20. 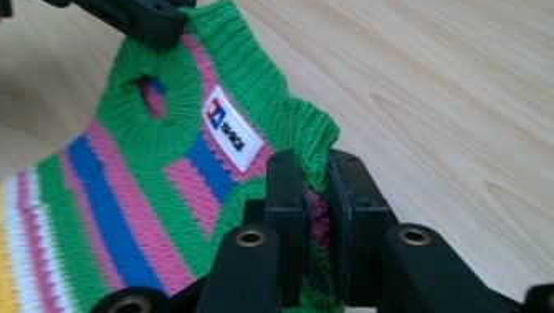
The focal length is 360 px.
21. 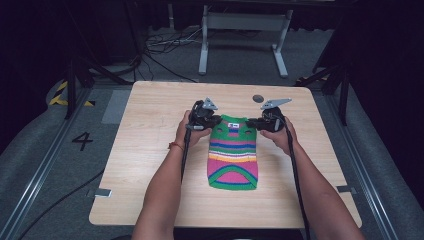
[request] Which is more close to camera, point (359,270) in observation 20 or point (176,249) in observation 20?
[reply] point (359,270) in observation 20
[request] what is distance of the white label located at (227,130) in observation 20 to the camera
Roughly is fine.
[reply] 152mm
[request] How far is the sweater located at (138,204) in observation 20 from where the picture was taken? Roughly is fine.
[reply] 177mm
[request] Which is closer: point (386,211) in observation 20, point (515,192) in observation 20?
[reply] point (386,211) in observation 20
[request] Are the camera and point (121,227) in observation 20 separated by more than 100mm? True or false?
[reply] true
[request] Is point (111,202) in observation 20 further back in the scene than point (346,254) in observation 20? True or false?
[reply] true
